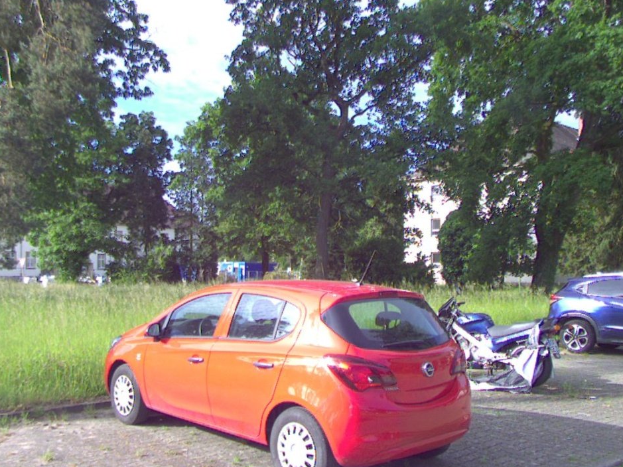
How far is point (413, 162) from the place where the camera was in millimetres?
27285

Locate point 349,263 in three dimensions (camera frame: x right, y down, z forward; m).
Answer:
(2.10, 1.66, 38.72)

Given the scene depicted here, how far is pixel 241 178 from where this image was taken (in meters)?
30.1

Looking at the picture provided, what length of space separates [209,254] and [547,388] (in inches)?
1707

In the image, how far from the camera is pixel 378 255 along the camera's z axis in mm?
38187

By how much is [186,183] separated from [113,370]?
4672 cm

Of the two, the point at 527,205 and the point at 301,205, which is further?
the point at 301,205

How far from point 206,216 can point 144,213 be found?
193 inches

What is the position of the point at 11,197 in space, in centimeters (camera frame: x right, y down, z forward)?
(-983, -115, 2068)

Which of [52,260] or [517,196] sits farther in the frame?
[52,260]

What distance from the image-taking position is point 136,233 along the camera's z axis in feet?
167

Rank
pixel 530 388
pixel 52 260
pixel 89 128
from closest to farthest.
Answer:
pixel 530 388
pixel 89 128
pixel 52 260

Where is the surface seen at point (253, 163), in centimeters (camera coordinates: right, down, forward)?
(-264, -301, 2952)

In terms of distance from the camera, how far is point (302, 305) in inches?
195

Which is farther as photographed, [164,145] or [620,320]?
[164,145]

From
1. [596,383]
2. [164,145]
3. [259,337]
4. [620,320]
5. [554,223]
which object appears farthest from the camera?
[164,145]

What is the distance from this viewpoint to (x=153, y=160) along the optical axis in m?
52.6

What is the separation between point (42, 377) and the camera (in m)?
7.14

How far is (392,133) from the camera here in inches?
1129

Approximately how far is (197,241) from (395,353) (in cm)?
4763

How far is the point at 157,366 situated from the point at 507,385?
510 cm

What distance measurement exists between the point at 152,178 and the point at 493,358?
46746 millimetres

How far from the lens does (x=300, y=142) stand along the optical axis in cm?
2577
